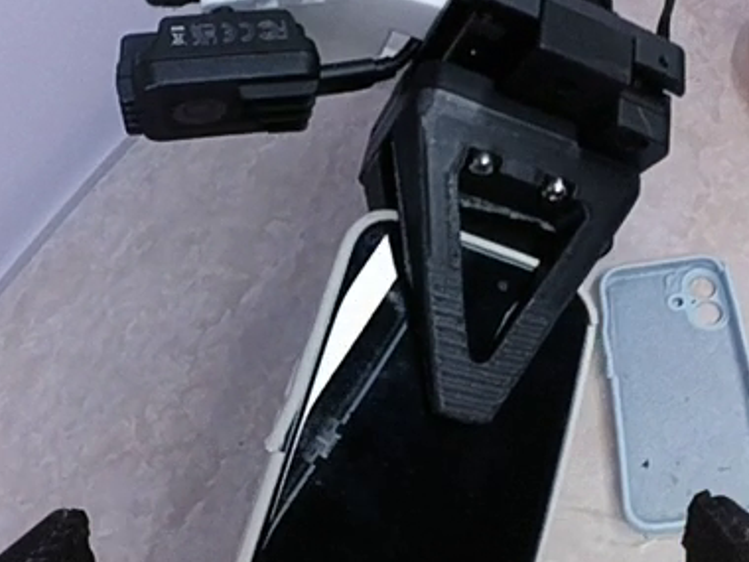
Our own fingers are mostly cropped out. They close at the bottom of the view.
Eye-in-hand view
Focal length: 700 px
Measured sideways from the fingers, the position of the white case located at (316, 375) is 0.016 m left.
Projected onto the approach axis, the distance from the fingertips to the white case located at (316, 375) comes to 0.068 m.
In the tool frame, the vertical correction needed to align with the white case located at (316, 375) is 0.022 m down.
